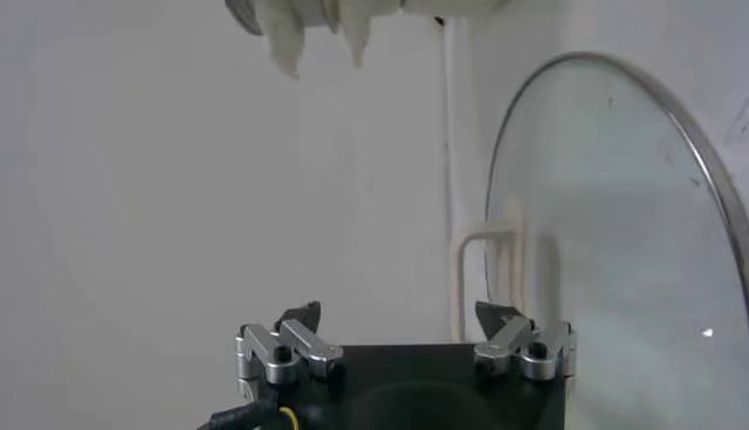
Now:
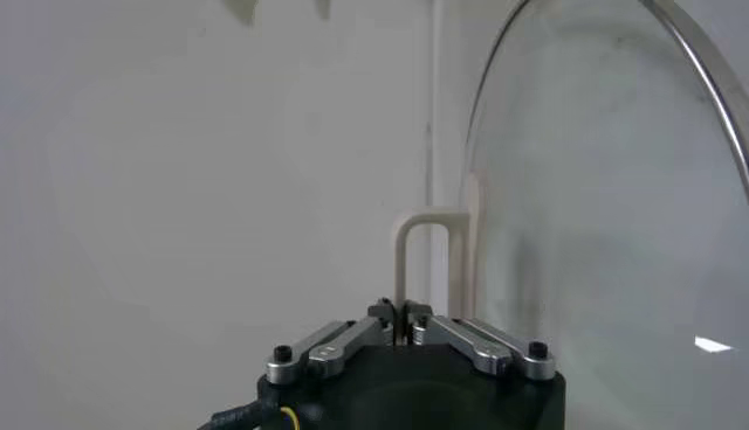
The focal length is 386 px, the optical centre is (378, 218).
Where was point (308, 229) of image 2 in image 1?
[339, 249]
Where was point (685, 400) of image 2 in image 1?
[685, 375]
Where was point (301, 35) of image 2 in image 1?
[322, 73]
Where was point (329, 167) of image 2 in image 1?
[355, 191]
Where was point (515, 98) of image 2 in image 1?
[529, 132]
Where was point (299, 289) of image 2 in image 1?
[334, 305]
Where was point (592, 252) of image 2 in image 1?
[605, 263]
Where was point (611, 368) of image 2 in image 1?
[628, 356]
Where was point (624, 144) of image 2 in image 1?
[623, 179]
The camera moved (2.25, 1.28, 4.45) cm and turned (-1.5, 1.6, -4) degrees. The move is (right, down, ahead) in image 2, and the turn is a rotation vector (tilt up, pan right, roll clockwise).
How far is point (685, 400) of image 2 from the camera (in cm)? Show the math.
Same point in image 1: (685, 375)
Lens distortion: small
Without the rotation = (685, 375) rotated by (1.5, -1.6, 4) degrees = (654, 380)
Shift in x = 654 - 685 = -31 px
Pixels from centre = 654 - 378 = 276 px
Depth = (focal length * move right - pixels from centre * move ahead) / shift = (386 * 2.25 - 276 * 4.45) / (-31) = (868.5 - 1228.2) / (-31) = -359.7 / (-31) = 11.6 cm
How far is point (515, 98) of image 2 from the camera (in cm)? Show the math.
Same point in image 1: (529, 132)
Lens distortion: small
Without the rotation = (529, 132) rotated by (1.5, -1.6, 4) degrees = (523, 133)
Shift in y = 133 - 98 = 35 px
Pixels from centre = 133 - 218 = -85 px
Depth = (focal length * move down - pixels from centre * move ahead) / shift = (386 * 1.28 - (-85) * 4.45) / 35 = (494.08 - (-378.25)) / 35 = 872.33 / 35 = 24.9 cm
